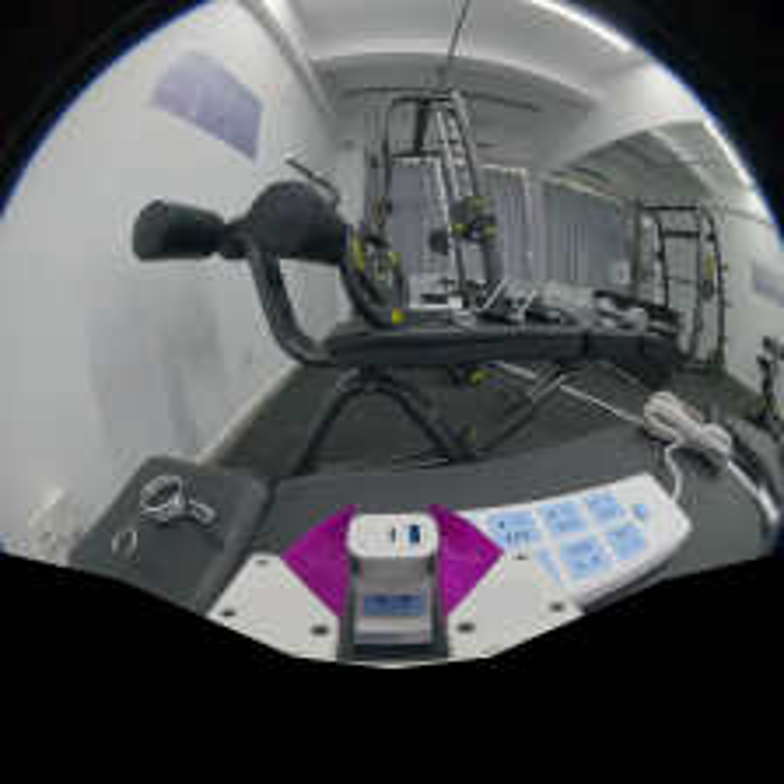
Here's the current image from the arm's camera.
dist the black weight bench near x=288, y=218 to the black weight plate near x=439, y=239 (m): 2.99
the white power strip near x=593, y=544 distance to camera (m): 0.16
